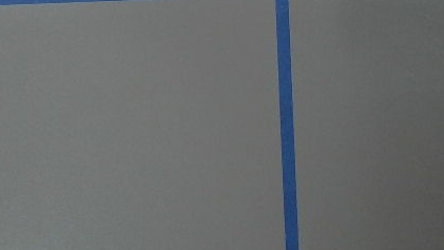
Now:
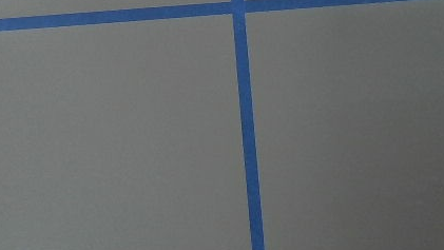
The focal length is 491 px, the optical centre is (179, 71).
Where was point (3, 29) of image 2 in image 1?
[36, 1]
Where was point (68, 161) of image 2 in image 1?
[98, 142]
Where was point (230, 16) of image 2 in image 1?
out of view
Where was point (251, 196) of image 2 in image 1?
[287, 186]
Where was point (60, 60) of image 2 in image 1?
[94, 37]
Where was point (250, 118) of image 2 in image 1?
[289, 105]
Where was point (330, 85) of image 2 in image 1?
[375, 74]
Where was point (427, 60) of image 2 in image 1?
out of view
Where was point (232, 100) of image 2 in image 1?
[271, 86]
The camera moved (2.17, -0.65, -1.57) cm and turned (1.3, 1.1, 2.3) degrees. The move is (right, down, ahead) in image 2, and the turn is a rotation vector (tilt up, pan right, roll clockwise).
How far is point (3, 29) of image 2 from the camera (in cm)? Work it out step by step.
Match in image 1: (36, 1)
Lens distortion: small
Without the rotation = (36, 1) rotated by (-1.3, -1.1, -2.3) degrees = (24, 18)
Disparity in x = 24 - 3 = 21 px
Pixels from centre = 24 - 179 = -155 px
Depth = (focal length * move right - pixels from centre * move ahead) / disparity = (491 * 2.17 - (-155) * (-1.57)) / 21 = (1065.47 - 243.35) / 21 = 822.12 / 21 = 39.1 cm
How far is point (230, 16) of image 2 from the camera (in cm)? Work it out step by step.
Match in image 1: out of view, so can't triangulate
Depth by eye ≈ 39.6 cm
